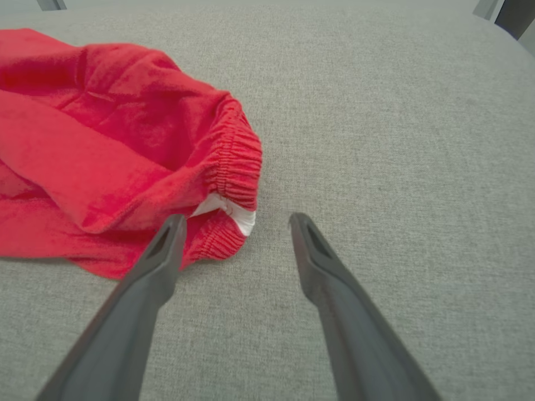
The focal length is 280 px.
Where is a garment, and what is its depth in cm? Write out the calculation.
Location: (94, 145)
Endpoints: (46, 257), (77, 47)
Span in the image = √((77 - 46)² + (257 - 47)²) = 212 px
True span ≈ 11.4 cm
Distance = focal length · true span / span in the image = 280 · 11.4 / 212 = 15.1 cm
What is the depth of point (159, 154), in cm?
15.2
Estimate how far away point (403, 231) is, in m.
0.15
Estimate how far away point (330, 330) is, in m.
0.07
